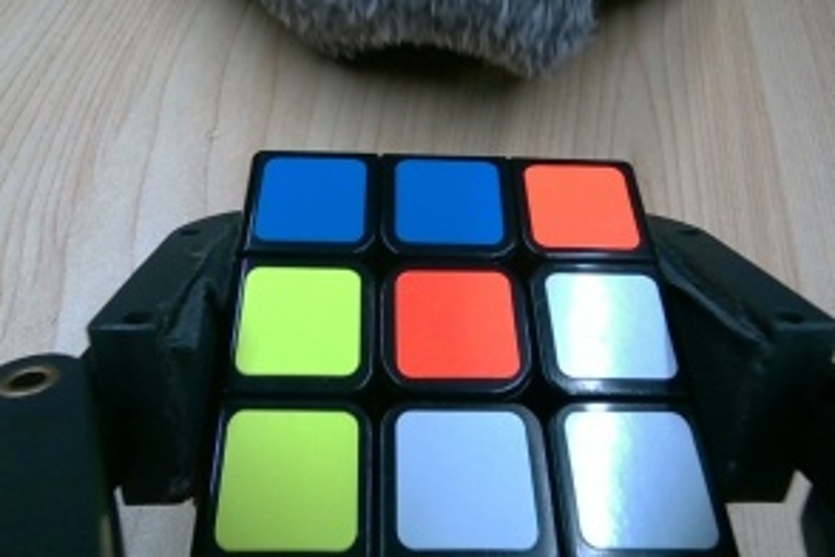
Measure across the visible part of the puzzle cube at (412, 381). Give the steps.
Real size ≈ 5.9 cm
Edge pixels: (223, 377), (689, 387)
Size in pixels = √((689 − 223)² + (387 − 377)²) = 466 px
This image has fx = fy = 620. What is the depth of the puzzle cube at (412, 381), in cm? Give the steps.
Distance from the camera = focal length × real size / size in pixels = 620 × 5.9 / 466 = 7.8 cm
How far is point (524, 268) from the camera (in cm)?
8.8
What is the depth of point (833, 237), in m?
0.15
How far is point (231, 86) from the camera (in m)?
0.18
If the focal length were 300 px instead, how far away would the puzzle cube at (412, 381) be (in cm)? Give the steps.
Distance from the camera = focal length × real size / size in pixels = 300 × 5.9 / 466 = 3.8 cm
